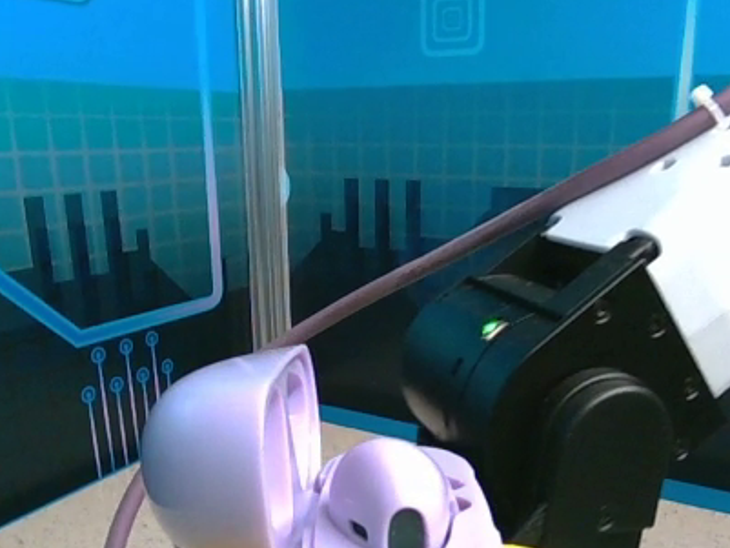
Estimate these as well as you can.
- I'd like to know which is nearer the camera: the spot at pixel (x=292, y=51) or the spot at pixel (x=26, y=421). Reply in plain English.
- That would be the spot at pixel (x=26, y=421).
- Is the spot at pixel (x=574, y=310) in front of the spot at pixel (x=314, y=28), as seen from the camera? Answer yes or no.
- Yes.
- Give me the depth of the spot at pixel (x=44, y=248). A rough figure will do. Reply in plain English.
- It's about 71 centimeters away.
- I need to know which of the spot at pixel (x=527, y=294) and the spot at pixel (x=341, y=328) is farther from the camera. Reply in plain English.
- That would be the spot at pixel (x=341, y=328).
- distance from the spot at pixel (x=314, y=28) to the spot at pixel (x=26, y=421)? A rough figure will do. Reply in plain English.
- Just about 55 centimeters.
